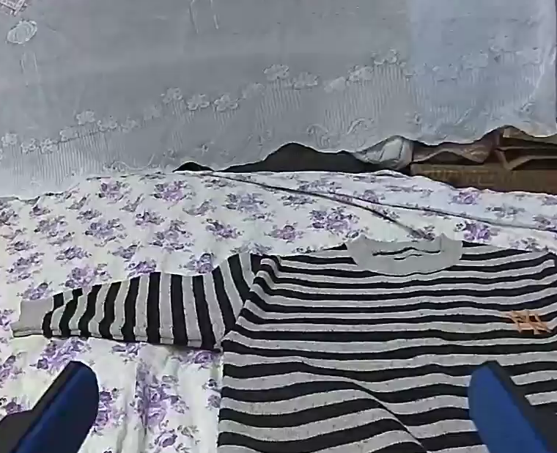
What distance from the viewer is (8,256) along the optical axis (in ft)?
2.299

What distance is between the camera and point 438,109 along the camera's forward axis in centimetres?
82.1

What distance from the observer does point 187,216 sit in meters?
0.752

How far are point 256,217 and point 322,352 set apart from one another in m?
0.354

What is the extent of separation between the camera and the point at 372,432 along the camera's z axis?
1.068ft

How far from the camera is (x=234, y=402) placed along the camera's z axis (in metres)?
0.390

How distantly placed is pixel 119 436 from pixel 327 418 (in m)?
0.184

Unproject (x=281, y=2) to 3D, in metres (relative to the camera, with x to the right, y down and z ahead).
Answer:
(0.006, -0.448, 0.825)

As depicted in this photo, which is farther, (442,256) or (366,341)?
(442,256)

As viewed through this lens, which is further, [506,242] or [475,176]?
[475,176]

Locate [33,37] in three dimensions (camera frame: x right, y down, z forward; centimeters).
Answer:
(-57.9, -45.1, 88.8)

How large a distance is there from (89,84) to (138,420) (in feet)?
2.678

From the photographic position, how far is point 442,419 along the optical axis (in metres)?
0.343

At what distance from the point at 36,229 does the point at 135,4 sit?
0.513 meters

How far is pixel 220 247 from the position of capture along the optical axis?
671 millimetres

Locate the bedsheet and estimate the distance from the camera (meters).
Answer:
(157, 419), 0.378 meters

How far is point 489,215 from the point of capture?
64.6 centimetres

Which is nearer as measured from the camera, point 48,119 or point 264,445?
point 264,445
